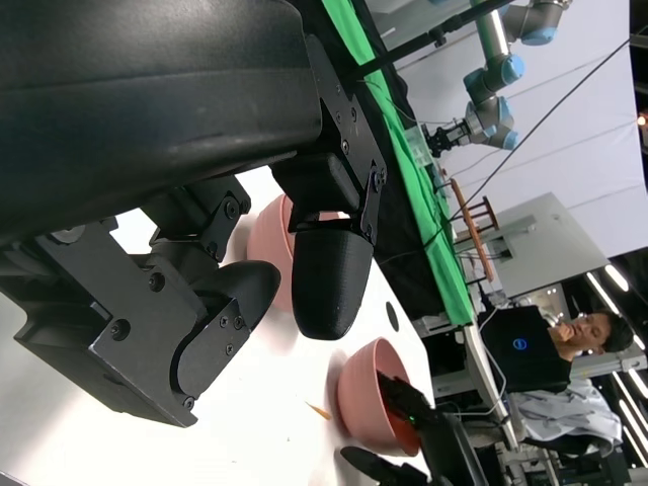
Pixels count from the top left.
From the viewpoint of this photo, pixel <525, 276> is 165.1 centimeters away.
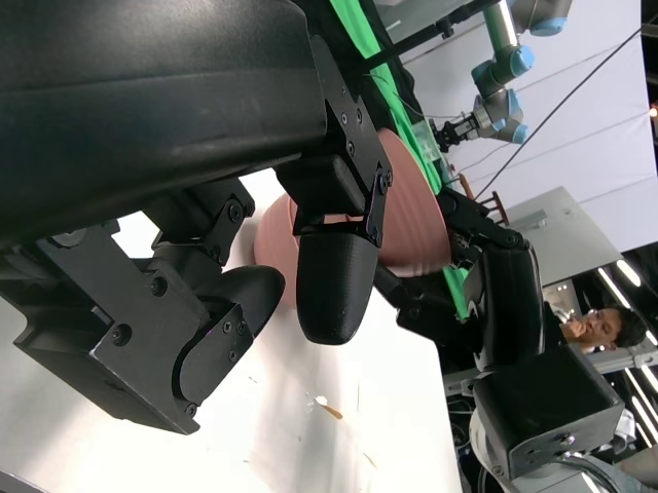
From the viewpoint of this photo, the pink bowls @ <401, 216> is 28.8 centimeters away.
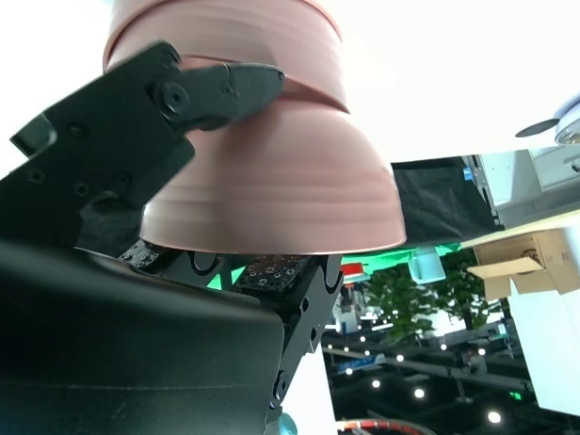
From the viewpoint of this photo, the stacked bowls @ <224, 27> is 13.2 centimeters away.
